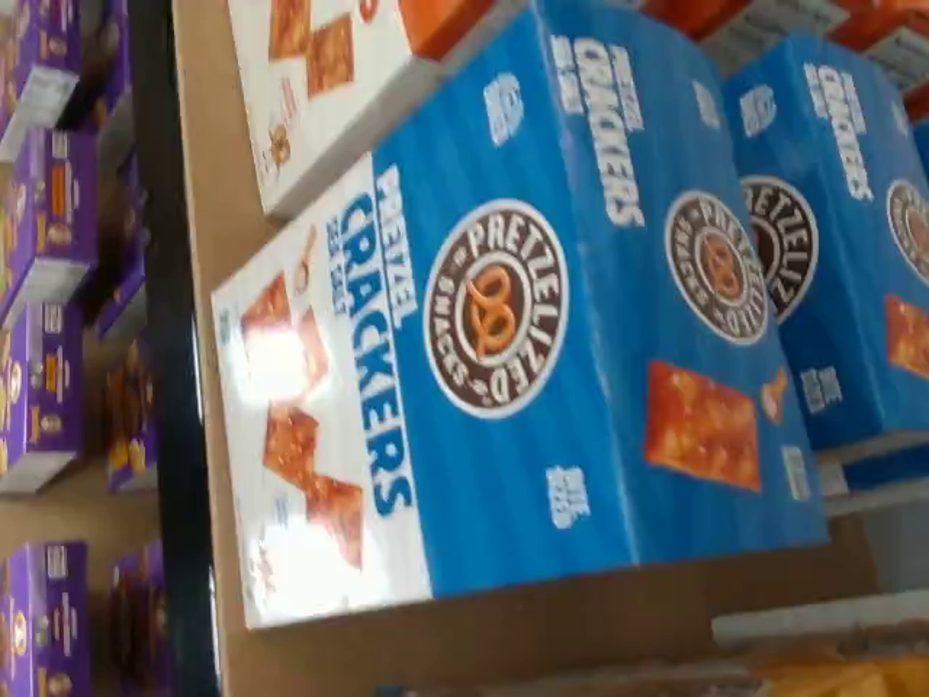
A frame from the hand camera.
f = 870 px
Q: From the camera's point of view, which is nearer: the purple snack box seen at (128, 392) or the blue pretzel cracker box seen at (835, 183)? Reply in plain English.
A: Looks like the blue pretzel cracker box.
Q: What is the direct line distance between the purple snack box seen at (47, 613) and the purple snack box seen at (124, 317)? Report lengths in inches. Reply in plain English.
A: That's roughly 13.7 inches.
